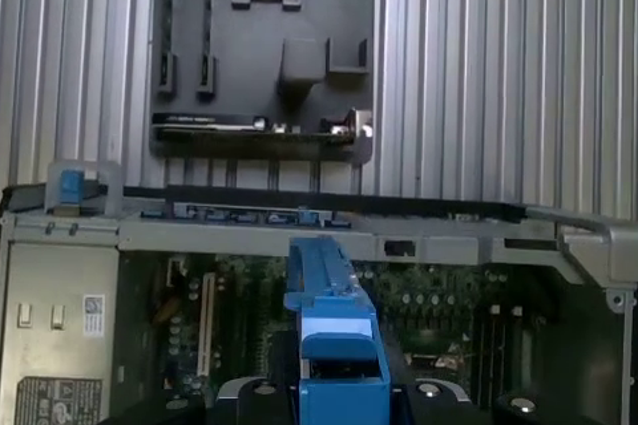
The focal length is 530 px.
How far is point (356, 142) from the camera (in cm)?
49.3
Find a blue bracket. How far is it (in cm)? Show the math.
Location: (344, 405)
Opposite edges: (301, 352), (382, 342)
Span in the image = sqrt((382 - 301)^2 + (352 - 342)^2) = 82 px
Actual span: about 1.7 cm
Distance = focal length * actual span / span in the image = 530 * 1.7 / 82 = 11.0 cm
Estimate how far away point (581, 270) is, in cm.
34.0
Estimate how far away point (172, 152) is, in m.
0.48
